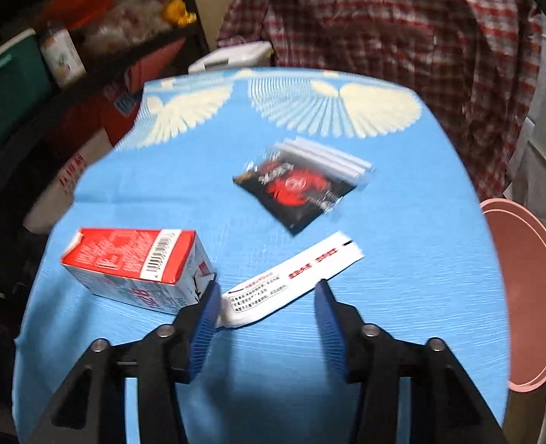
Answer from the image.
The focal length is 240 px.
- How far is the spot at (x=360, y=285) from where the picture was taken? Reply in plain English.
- The distance from the camera to the spot at (x=360, y=285) is 0.135 metres.
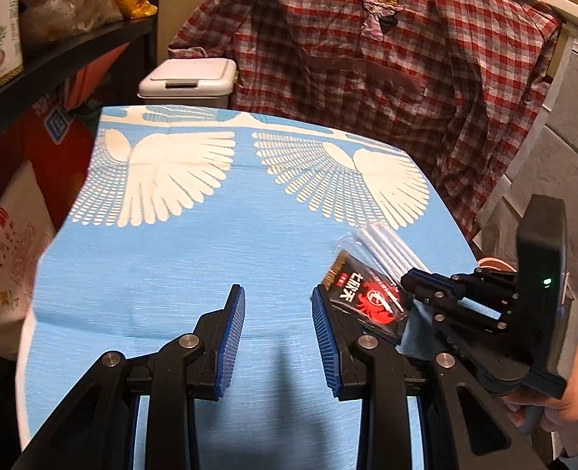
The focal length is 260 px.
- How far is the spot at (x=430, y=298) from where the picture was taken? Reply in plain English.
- The distance from the camera to the spot at (x=430, y=298) is 0.195 metres.
